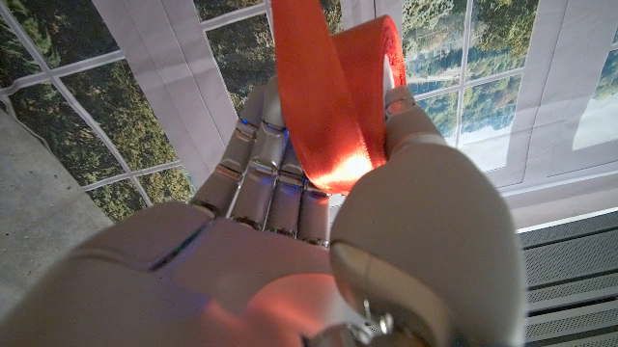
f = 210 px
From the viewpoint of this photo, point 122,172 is 0.48 meters away.
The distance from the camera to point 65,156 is 0.45 meters.
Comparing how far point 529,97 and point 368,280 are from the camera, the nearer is point 368,280.
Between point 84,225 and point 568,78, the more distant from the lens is point 84,225.
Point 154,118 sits 0.43 meters from the camera.
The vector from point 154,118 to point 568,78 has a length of 0.83 meters.
